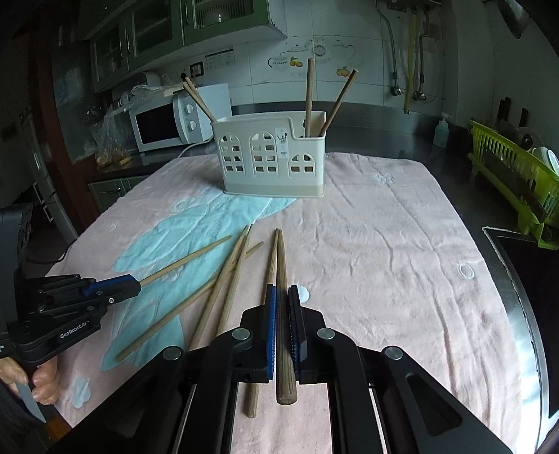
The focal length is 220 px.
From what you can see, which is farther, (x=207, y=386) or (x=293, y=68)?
(x=293, y=68)

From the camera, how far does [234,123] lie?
33.4 centimetres

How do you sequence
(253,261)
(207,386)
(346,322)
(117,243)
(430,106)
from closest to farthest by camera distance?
1. (207,386)
2. (346,322)
3. (253,261)
4. (117,243)
5. (430,106)

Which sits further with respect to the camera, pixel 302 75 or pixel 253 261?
pixel 302 75

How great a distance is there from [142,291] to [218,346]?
0.243 metres

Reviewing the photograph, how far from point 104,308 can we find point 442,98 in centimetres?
134.8

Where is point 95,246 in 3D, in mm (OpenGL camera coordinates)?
(-364, -34, -326)

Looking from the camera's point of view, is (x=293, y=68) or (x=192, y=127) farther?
(x=293, y=68)

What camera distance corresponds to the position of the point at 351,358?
59 mm

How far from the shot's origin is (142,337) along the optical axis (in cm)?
18.8

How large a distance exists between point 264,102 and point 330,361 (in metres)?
1.194

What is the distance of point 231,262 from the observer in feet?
0.867

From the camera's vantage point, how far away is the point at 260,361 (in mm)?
64

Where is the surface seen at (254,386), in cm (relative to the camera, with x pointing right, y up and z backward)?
(-2.1, -13.4, -15.1)

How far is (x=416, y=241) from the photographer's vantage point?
27.4cm

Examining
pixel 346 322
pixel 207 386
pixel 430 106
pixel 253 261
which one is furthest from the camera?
pixel 430 106

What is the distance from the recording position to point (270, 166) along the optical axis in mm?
368

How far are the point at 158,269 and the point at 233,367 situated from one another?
265mm

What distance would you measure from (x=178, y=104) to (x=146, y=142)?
31.6 cm

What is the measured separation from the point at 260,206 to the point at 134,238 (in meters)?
0.235

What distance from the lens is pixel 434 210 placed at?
0.332 m

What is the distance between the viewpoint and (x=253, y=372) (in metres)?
0.060

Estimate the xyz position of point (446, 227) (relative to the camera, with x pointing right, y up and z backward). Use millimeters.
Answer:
(274, 2, -290)
